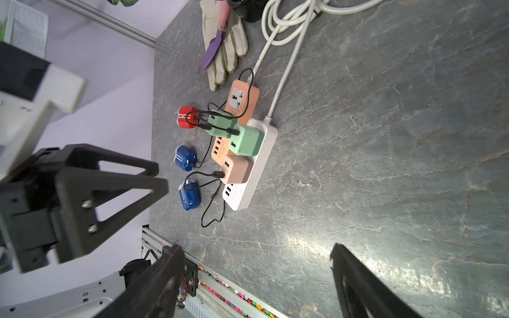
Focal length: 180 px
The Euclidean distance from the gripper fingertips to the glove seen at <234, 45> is 0.405 metres.
